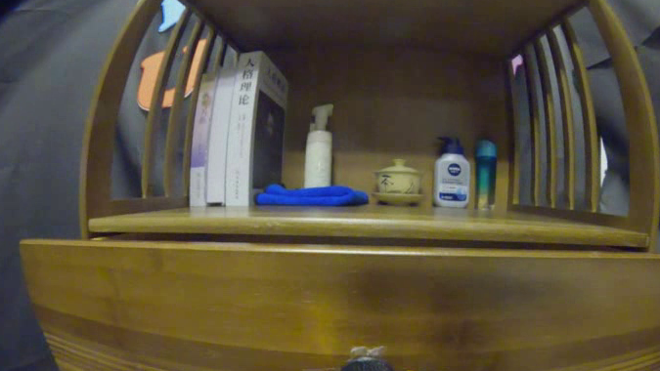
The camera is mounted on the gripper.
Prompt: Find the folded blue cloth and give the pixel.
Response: (312, 194)

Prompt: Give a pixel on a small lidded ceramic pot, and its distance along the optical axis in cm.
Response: (397, 181), 48.9 centimetres

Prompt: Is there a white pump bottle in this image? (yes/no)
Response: yes

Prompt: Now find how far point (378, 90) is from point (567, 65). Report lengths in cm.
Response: approx. 34.7 centimetres

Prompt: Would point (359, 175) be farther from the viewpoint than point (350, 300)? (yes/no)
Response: yes

